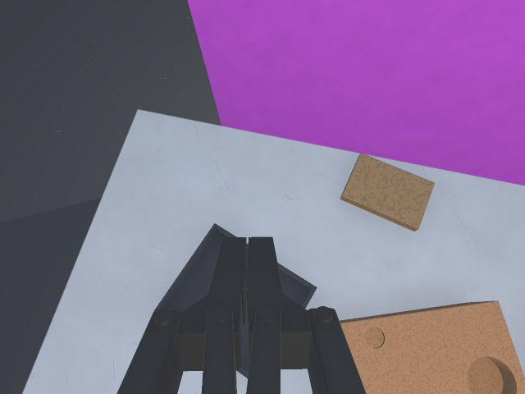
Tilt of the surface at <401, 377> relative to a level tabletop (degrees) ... 0°
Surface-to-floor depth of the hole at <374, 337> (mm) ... 4 mm
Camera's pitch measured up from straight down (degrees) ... 19°
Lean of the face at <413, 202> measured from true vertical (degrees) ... 90°
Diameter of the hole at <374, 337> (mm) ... 18 mm
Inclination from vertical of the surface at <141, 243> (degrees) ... 90°
